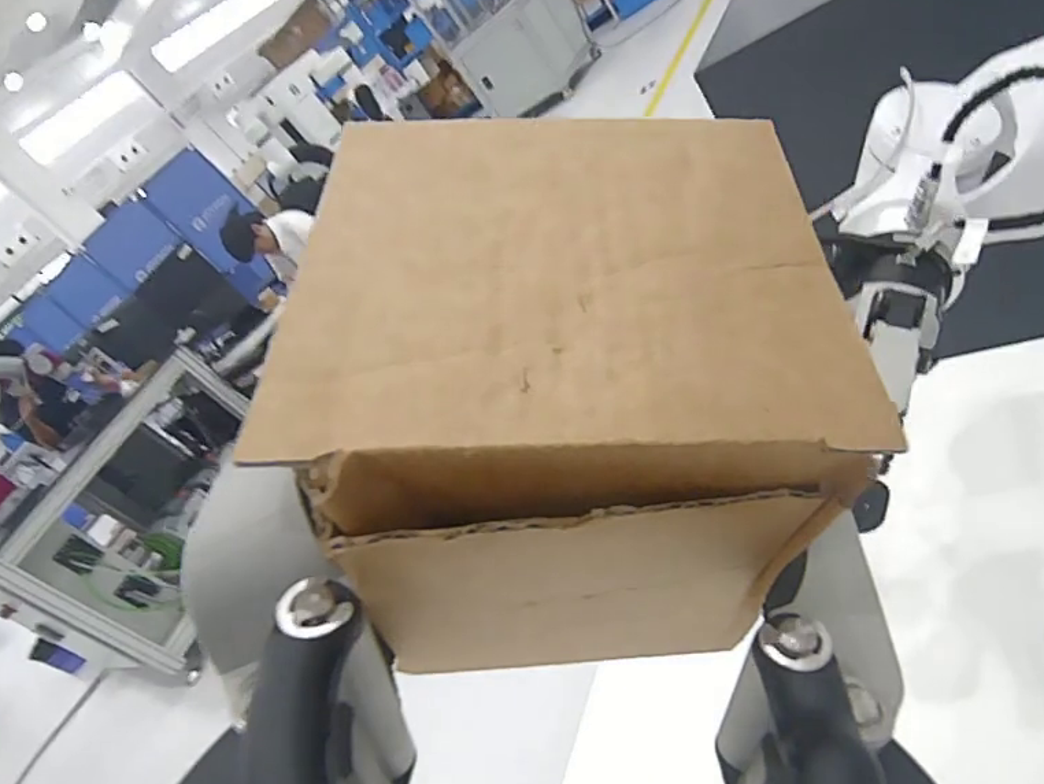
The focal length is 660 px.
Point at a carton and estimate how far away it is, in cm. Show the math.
Location: (552, 332)
Endpoints: (250, 404), (884, 382)
Apparent size = sqrt((884 - 250)**2 + (404 - 382)**2) = 634 px
Actual size ~ 8.5 cm
Distance = focal length * actual size / apparent size = 660 * 8.5 / 634 = 8.8 cm
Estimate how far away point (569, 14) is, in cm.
562.7
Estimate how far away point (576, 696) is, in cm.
157.9
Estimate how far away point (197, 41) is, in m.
6.779
